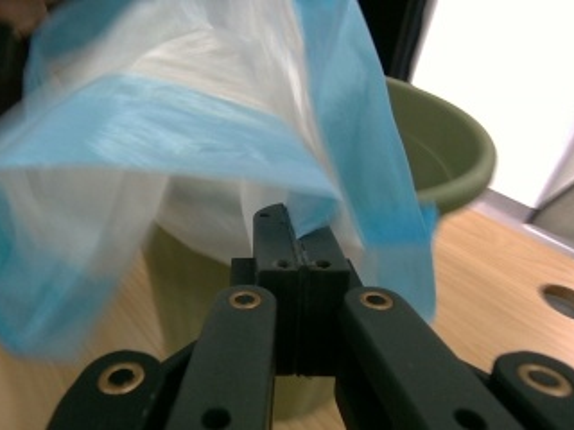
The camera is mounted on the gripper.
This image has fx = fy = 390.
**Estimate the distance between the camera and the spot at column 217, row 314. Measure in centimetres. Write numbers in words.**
six centimetres

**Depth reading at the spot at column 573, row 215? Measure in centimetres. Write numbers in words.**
one hundred eighty-three centimetres

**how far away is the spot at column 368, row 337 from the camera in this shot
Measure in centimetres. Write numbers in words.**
six centimetres

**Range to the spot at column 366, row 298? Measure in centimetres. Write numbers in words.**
seven centimetres

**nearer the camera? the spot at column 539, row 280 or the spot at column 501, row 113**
the spot at column 539, row 280

